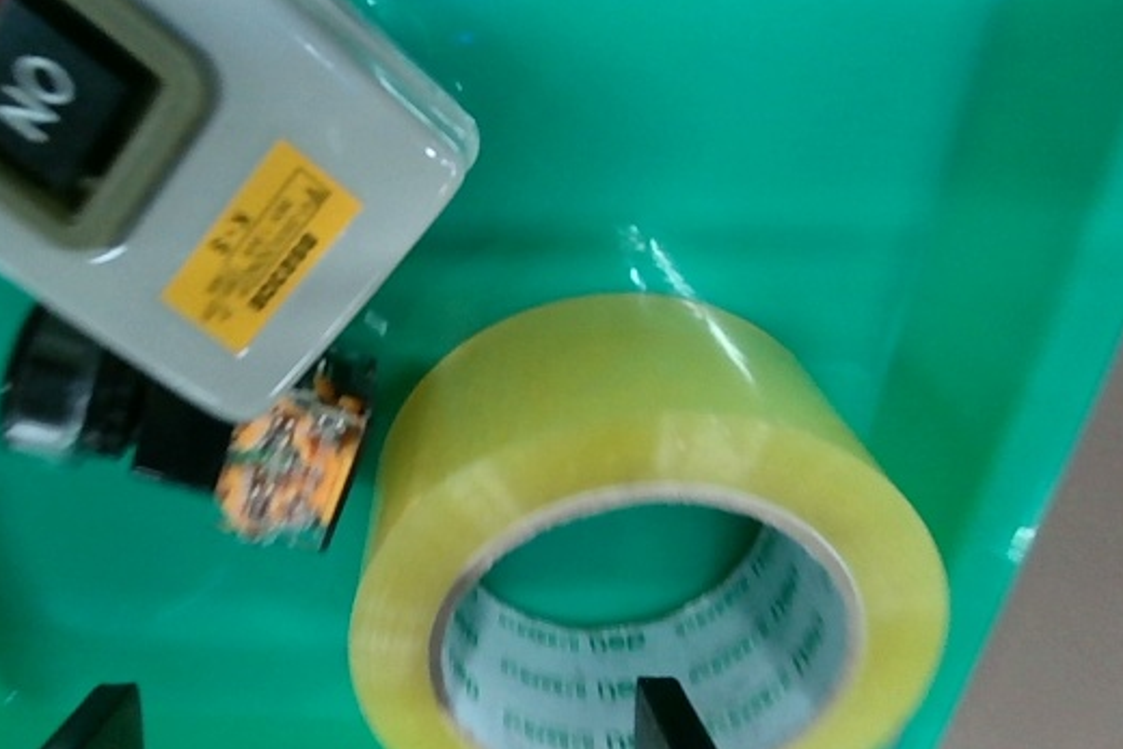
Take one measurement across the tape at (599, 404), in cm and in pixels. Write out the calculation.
Real size ≈ 9.8 cm
Edges: (351, 643), (895, 488)
Size in the image = √((895 − 351)² + (643 − 488)²) = 566 px
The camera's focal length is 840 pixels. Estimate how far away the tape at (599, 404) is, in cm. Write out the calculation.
Depth = focal length × real size / size in the image = 840 × 9.8 / 566 = 14.5 cm
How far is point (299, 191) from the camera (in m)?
0.110
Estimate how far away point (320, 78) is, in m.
0.105
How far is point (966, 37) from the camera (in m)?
0.147
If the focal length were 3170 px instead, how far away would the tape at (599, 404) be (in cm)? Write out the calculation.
Depth = focal length × real size / size in the image = 3170 × 9.8 / 566 = 54.9 cm
